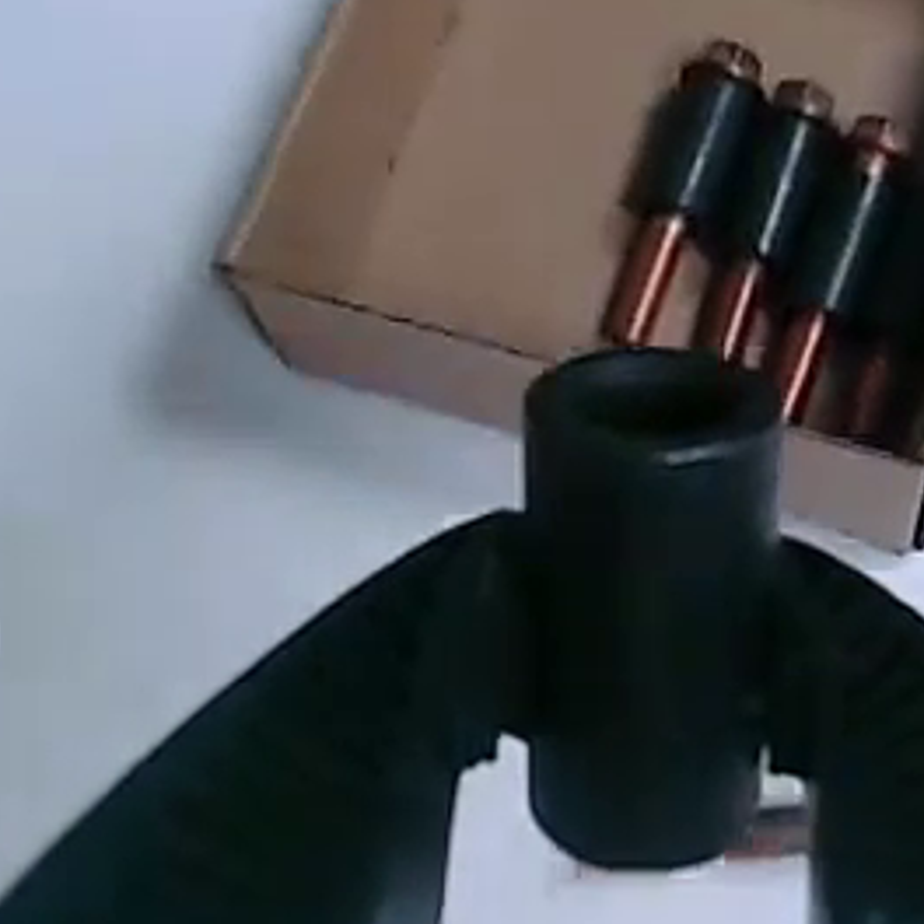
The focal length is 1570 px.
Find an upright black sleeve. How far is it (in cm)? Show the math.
Location: (649, 593)
Opposite edges: (627, 871), (662, 347)
Apparent size = sqrt((662 - 627)**2 + (871 - 347)**2) = 525 px
Physical size ~ 4.4 cm
Distance from the camera = focal length * physical size / apparent size = 1570 * 4.4 / 525 = 13.2 cm
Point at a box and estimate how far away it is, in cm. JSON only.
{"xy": [390, 120], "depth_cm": 36.6}
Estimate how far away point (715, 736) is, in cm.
13.0
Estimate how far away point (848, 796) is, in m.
0.101
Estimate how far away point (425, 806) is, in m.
0.103
